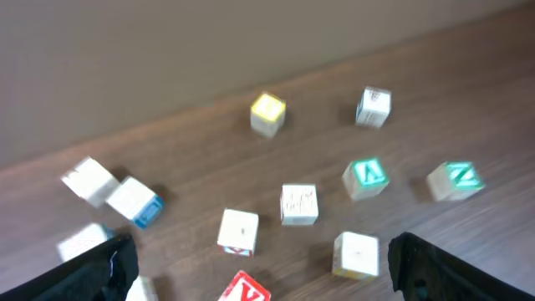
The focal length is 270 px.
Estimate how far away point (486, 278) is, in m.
0.062
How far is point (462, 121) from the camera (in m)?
0.340
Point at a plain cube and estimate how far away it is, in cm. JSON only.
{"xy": [357, 254], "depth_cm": 22.0}
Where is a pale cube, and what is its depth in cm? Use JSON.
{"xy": [238, 232], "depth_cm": 22.6}
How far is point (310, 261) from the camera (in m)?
0.244
